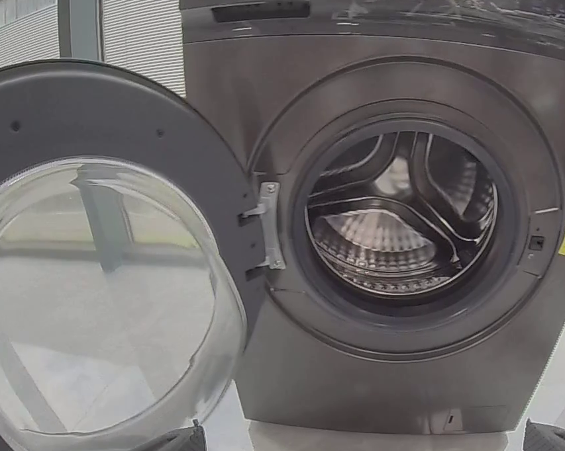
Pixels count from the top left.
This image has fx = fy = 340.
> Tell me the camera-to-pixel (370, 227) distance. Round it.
62cm.
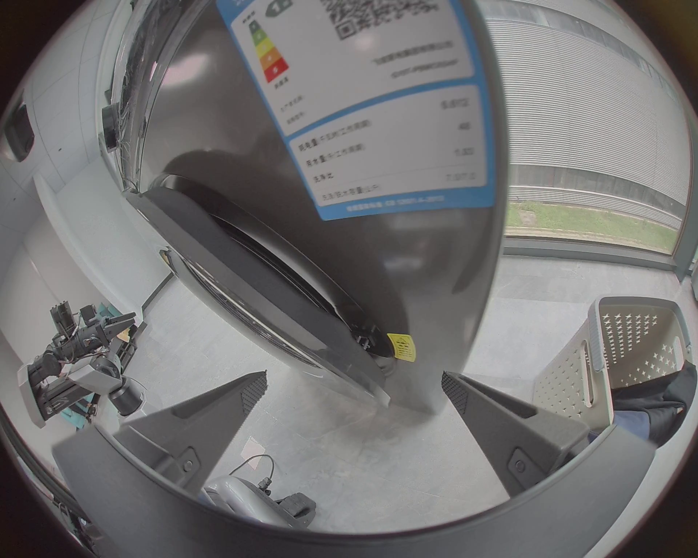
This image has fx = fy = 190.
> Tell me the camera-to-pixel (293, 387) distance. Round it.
65cm.
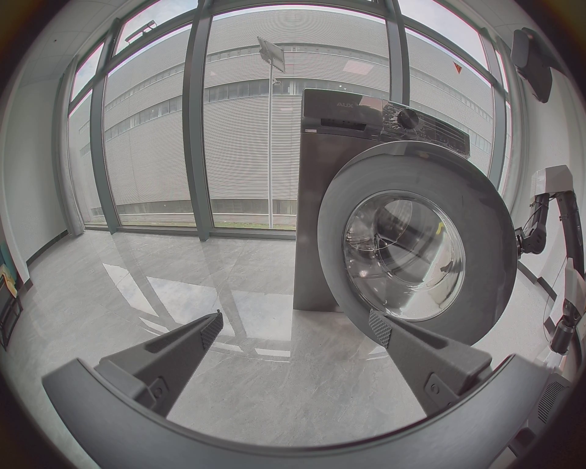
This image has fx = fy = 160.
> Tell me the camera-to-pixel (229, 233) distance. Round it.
130cm.
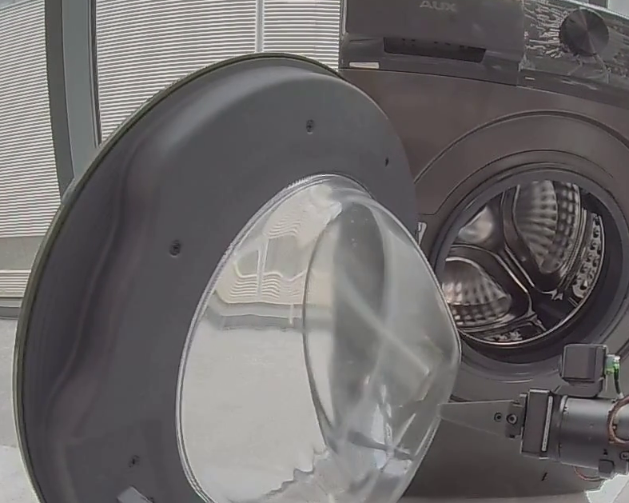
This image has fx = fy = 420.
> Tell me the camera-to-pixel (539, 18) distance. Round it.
44cm.
